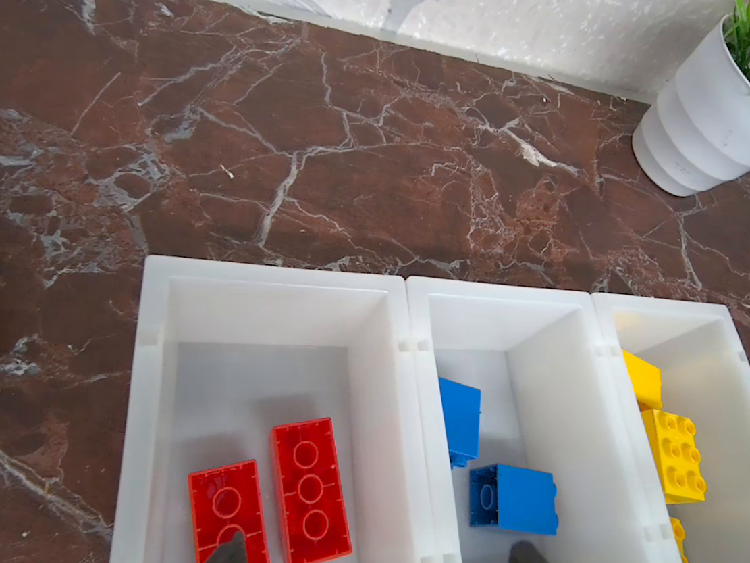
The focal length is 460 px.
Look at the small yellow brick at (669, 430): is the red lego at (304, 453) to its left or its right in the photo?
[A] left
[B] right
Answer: A
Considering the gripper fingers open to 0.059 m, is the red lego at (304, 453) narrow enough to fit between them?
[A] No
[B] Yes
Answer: B
